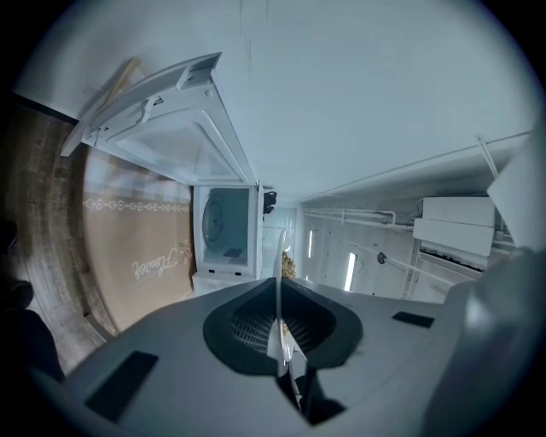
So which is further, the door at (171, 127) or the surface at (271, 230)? The surface at (271, 230).
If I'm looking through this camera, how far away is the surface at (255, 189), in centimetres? 42.4 centimetres.
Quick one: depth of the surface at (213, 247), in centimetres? 47.2 centimetres.
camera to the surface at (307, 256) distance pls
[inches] 241.2 inches.
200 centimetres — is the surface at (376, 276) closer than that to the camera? No.
